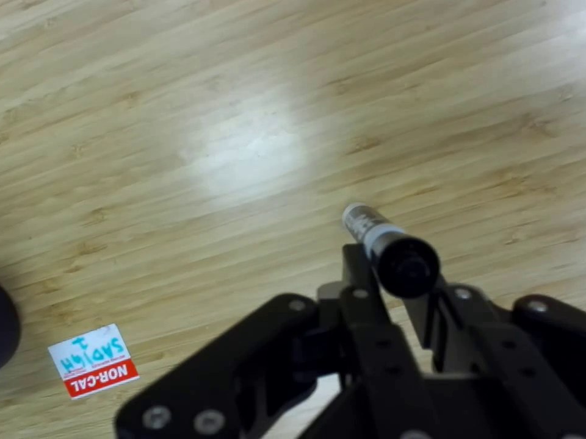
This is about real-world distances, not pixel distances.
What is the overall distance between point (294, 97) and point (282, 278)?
0.326ft

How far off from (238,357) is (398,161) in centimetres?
15.8

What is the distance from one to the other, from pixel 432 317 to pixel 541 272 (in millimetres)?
123

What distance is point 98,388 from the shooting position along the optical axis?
28.7 cm

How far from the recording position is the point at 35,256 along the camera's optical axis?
27.5 centimetres

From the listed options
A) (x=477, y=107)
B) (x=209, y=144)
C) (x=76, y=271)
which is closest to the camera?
(x=477, y=107)

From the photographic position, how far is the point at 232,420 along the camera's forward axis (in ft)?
0.281

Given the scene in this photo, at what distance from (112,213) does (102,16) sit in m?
0.106

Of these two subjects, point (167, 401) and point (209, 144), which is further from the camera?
point (209, 144)

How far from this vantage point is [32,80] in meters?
0.253

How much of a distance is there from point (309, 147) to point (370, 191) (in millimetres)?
40

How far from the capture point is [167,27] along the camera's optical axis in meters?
0.236

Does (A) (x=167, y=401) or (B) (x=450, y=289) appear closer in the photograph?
(A) (x=167, y=401)

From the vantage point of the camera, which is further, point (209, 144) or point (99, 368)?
point (99, 368)

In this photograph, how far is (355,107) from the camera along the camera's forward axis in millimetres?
228

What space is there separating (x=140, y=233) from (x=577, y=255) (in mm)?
237

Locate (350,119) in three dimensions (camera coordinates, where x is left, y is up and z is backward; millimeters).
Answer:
(-30, 51, -230)

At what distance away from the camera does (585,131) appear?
0.212 m

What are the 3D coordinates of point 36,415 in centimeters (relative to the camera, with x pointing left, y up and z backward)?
(16.8, -12.9, -29.9)

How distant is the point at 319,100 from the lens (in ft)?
0.755

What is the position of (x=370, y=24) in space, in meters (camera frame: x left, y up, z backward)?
(-0.038, 0.096, -0.220)

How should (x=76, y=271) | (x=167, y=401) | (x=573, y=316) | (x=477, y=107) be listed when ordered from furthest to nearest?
1. (x=76, y=271)
2. (x=477, y=107)
3. (x=573, y=316)
4. (x=167, y=401)

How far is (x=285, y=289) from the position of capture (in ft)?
0.839
